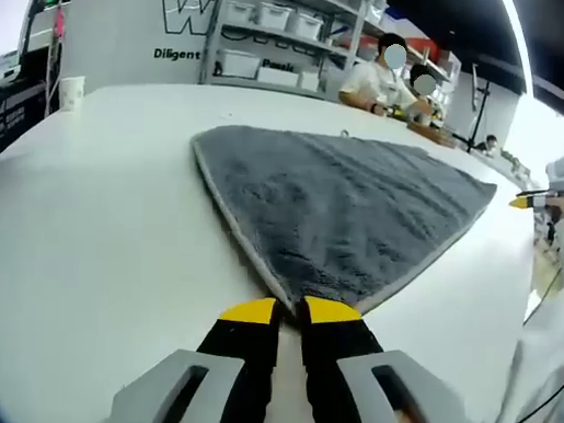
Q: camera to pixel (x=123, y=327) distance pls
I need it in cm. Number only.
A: 9.0
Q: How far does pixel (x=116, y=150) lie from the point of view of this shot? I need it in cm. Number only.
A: 24.2
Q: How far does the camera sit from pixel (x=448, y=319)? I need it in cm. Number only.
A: 13.1
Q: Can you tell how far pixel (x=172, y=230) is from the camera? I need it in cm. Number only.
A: 16.0
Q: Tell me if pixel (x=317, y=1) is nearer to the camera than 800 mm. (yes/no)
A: No.
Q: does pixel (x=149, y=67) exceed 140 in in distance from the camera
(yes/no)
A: No.
